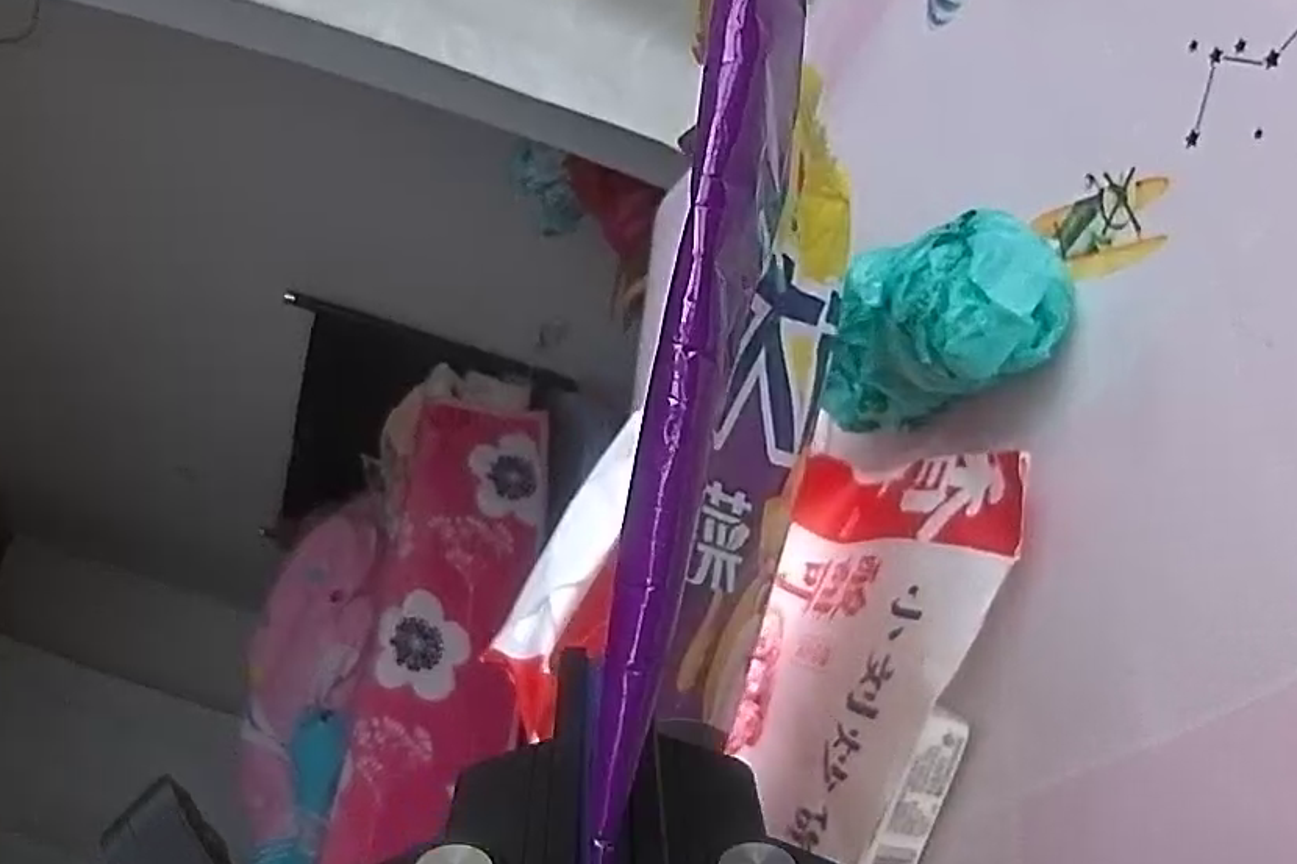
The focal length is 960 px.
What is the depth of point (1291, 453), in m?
0.18
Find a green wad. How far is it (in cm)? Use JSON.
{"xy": [950, 333], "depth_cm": 24.7}
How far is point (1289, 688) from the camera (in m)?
0.16
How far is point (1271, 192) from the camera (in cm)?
19.8
